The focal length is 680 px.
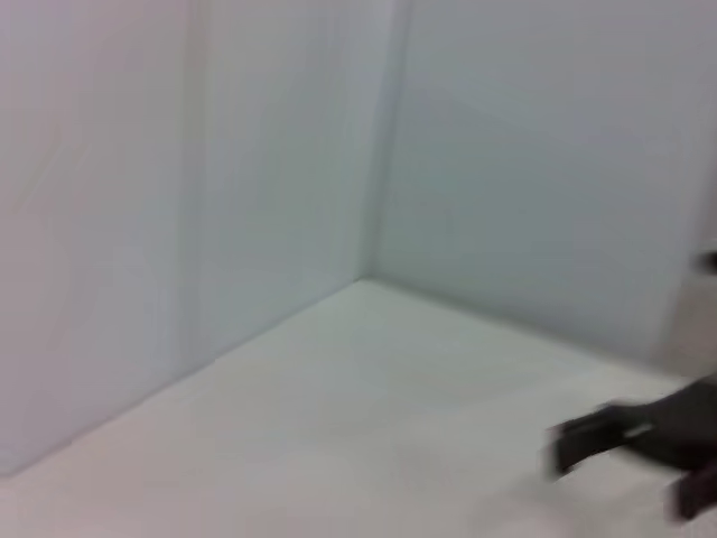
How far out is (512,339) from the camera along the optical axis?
81.8 cm

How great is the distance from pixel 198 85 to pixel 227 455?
0.938 feet

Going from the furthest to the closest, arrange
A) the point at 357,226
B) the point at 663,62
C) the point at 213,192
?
the point at 357,226
the point at 663,62
the point at 213,192

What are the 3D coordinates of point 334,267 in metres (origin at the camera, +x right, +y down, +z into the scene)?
(-0.020, -0.007, 0.833)

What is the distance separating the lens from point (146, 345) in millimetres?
551

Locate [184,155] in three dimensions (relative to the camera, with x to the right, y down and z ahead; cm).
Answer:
(-12.9, -9.1, 53.2)

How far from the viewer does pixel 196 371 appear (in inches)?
24.56

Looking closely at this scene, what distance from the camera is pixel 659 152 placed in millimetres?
784

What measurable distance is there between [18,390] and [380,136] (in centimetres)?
53.8

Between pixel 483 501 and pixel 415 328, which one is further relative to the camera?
pixel 415 328

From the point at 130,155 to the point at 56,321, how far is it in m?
0.124

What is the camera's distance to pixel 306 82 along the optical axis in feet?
2.181

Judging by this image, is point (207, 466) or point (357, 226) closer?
point (207, 466)

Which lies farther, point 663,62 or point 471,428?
point 663,62

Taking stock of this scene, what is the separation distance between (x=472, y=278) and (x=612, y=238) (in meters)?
0.179

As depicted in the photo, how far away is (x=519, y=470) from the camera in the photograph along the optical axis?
1.876ft

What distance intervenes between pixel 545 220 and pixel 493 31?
0.234 m

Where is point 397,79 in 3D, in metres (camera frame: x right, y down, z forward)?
(0.058, -0.242, 0.855)

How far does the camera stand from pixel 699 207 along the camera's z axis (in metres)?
0.789

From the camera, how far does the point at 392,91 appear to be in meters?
0.852

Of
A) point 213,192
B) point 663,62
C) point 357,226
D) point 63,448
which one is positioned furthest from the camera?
point 357,226

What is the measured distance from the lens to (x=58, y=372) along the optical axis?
47.5cm

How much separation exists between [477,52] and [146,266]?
502 mm
